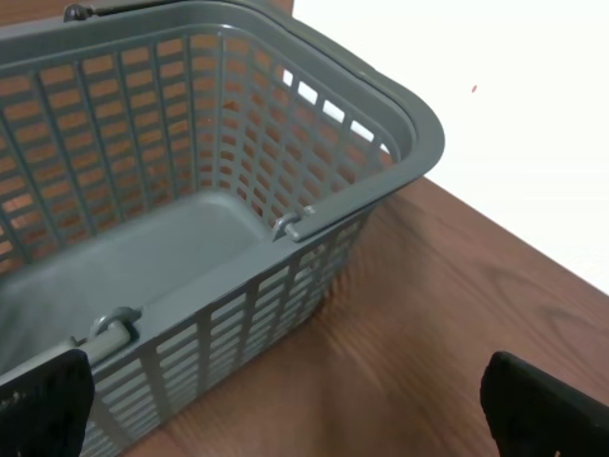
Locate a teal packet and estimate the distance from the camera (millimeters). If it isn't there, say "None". None
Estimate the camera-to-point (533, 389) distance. 80 mm
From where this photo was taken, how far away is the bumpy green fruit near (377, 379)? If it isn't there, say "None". None
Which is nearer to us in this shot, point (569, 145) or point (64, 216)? point (64, 216)
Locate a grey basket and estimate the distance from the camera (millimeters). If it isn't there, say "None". (193, 127), 484 mm
